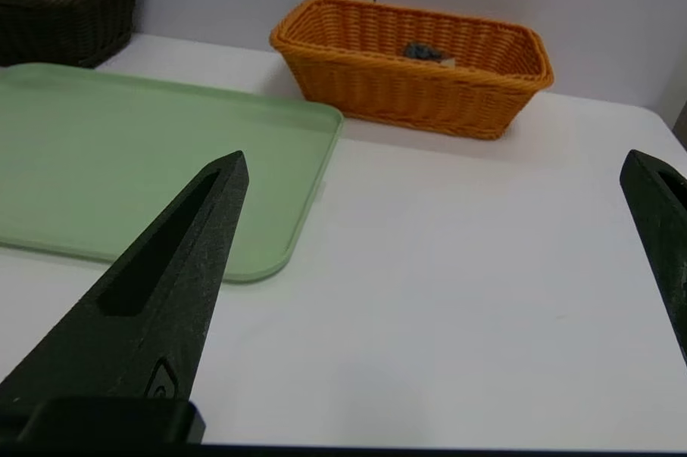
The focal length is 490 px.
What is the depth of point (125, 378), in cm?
6.4
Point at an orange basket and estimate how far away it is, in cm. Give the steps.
Pixel: (451, 94)
Edge pixels: (275, 48), (543, 88)
Apparent size = √((543 - 275)² + (88 - 48)²) = 271 px
True size ≈ 26.3 cm
Depth = focal length · true size / apparent size = 490 · 26.3 / 271 = 47.6 cm
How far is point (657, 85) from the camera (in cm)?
65.7
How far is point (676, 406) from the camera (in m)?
0.298
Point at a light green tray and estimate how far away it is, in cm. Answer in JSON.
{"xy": [54, 155], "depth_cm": 42.9}
